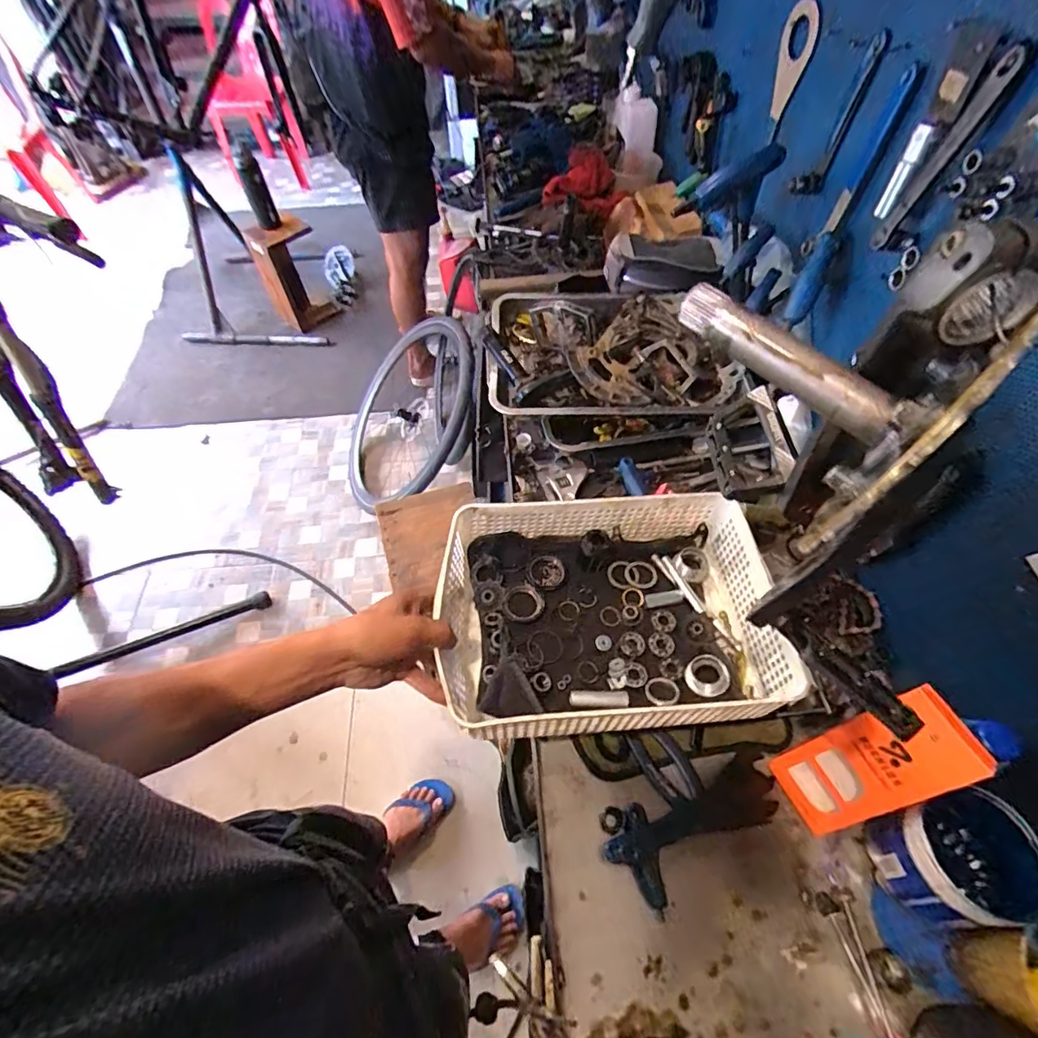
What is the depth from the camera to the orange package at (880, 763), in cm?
49.0
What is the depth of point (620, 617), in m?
0.513
